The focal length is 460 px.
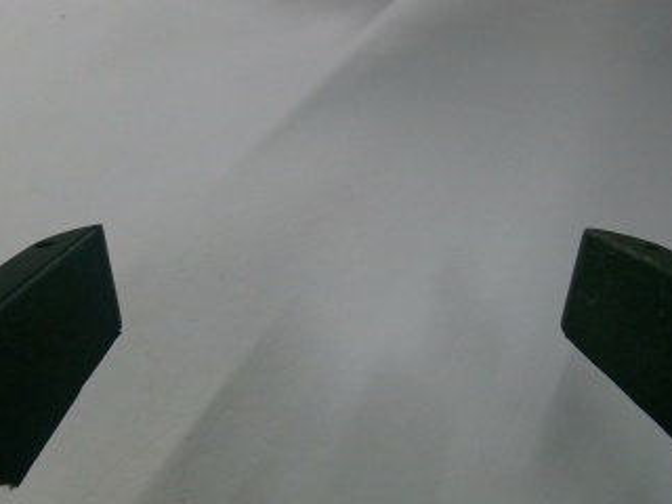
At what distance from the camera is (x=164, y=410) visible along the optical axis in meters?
0.12

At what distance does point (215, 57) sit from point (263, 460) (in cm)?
19.2

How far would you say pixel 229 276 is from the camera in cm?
15.0

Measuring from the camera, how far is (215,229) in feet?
0.53

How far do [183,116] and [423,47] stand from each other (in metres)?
0.12

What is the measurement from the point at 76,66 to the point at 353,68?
145 millimetres

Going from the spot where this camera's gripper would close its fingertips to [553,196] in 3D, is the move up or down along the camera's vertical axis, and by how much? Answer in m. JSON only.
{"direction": "up", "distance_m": 0.022}

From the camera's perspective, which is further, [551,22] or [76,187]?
[551,22]

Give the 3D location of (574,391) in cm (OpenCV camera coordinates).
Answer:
(6.3, 3.7, 12.5)

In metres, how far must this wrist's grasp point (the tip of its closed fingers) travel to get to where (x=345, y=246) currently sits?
0.04

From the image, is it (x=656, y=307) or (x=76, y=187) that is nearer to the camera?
(x=656, y=307)

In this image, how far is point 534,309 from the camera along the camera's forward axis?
0.14 meters

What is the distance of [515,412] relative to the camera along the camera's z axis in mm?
122

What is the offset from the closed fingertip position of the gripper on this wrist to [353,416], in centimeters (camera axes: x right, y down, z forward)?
(0.2, 4.2, 1.0)

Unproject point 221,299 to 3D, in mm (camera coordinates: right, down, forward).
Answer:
(-37, 15, 145)

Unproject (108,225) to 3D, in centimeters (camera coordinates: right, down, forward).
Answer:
(-8.5, -1.0, 16.5)

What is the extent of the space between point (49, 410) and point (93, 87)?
0.647 ft

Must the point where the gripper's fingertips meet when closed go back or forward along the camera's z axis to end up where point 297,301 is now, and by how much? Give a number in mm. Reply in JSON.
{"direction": "forward", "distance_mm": 32}

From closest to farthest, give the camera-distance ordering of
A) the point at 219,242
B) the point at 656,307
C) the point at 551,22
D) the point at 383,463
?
the point at 656,307 < the point at 383,463 < the point at 219,242 < the point at 551,22

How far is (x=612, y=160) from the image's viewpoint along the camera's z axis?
17.3cm

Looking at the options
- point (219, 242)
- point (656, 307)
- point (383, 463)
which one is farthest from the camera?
point (219, 242)

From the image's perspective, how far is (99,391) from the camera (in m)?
0.13

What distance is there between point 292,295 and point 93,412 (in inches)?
2.63

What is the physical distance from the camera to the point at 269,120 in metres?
0.20

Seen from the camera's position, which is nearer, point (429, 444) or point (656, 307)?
point (656, 307)

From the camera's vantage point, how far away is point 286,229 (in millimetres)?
161

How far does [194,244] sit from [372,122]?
8.9cm
